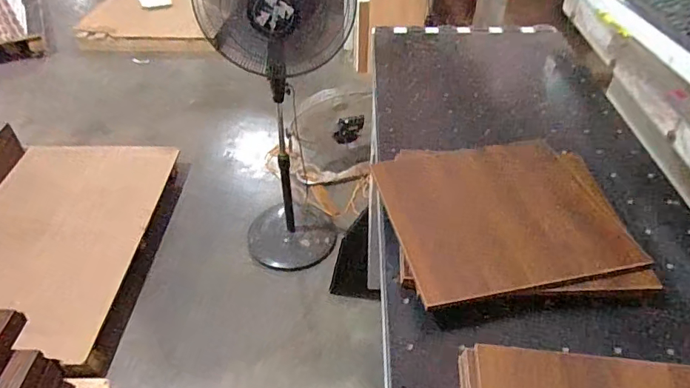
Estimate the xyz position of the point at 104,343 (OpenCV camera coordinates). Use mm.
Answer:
(-822, 511, 1580)

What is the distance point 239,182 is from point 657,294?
184.9 cm

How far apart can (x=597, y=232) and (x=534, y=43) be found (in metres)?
0.80

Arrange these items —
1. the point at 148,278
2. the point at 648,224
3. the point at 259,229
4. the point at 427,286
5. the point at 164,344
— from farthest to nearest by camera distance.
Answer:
the point at 259,229 > the point at 148,278 > the point at 164,344 > the point at 648,224 > the point at 427,286

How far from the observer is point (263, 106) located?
268.8cm

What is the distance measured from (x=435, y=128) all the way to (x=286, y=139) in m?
1.11

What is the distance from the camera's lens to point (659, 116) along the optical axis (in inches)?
37.16

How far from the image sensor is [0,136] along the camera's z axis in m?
2.33

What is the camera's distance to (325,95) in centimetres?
209.6

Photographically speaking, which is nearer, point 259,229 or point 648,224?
point 648,224

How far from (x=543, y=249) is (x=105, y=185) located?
1951 mm

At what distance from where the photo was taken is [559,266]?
0.72 m

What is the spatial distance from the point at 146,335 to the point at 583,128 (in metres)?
1.53

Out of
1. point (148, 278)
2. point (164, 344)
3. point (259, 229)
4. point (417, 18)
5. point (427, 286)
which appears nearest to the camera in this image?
point (427, 286)

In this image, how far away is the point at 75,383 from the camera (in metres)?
1.30

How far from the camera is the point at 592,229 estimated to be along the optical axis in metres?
0.77

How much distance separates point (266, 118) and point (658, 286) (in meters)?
2.22

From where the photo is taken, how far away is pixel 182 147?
2495mm

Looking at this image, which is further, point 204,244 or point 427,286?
point 204,244

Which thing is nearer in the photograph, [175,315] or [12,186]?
[175,315]

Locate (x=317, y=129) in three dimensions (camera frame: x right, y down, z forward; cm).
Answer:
(-12.4, -29.8, 213.2)

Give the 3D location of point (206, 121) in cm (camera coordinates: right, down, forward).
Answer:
(-78.2, -40.9, 262.7)

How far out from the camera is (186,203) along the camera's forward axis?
2160mm
